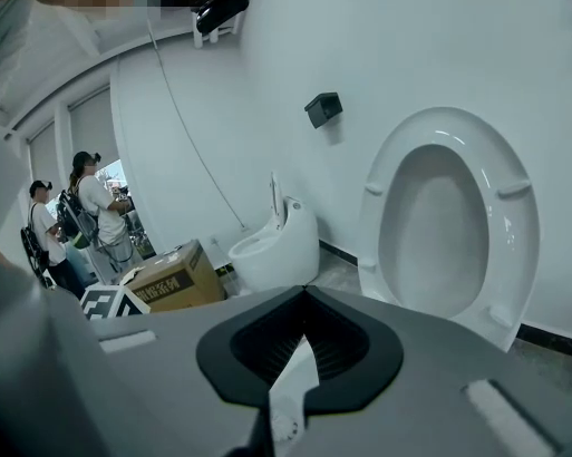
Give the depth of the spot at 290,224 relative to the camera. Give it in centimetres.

103.2 centimetres

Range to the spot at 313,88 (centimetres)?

73.1 centimetres

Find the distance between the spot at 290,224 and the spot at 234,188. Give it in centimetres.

90.9 centimetres

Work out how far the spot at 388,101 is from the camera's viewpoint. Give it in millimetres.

439 millimetres

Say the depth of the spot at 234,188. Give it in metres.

1.656 metres

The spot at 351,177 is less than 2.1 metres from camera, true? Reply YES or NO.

YES

